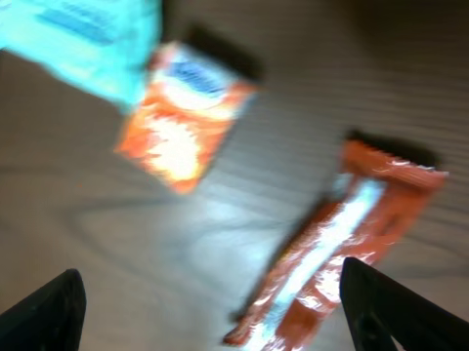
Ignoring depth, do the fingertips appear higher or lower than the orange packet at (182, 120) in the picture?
In the picture, the fingertips appear lower than the orange packet at (182, 120).
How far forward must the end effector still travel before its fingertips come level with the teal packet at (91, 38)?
About 128 millimeters, forward only.
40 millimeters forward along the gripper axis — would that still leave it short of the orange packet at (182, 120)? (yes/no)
Yes.
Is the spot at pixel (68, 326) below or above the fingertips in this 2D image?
The spot at pixel (68, 326) appears below the fingertips in the 2D image.
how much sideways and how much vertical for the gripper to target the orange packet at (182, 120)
13 millimeters to the left and 26 millimeters up, roughly.
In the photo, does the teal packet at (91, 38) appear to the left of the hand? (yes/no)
Yes.
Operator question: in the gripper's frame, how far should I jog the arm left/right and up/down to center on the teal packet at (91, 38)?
To center the teal packet at (91, 38) on the tool axis, the gripper moves 67 millimeters to the left and 67 millimeters up.
